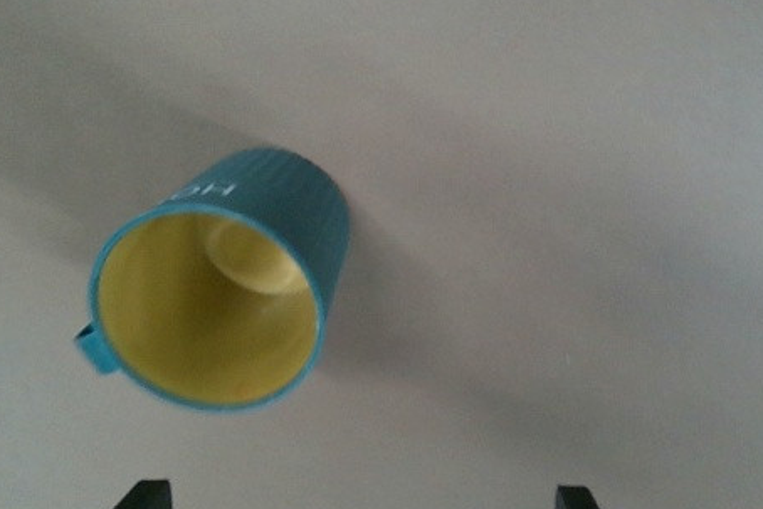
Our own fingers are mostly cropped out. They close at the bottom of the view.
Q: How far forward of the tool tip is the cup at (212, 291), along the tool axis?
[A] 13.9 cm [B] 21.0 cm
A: [A] 13.9 cm
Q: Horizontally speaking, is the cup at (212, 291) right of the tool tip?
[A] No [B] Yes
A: [A] No
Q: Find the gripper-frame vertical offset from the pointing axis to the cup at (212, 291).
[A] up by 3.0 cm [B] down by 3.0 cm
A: [A] up by 3.0 cm
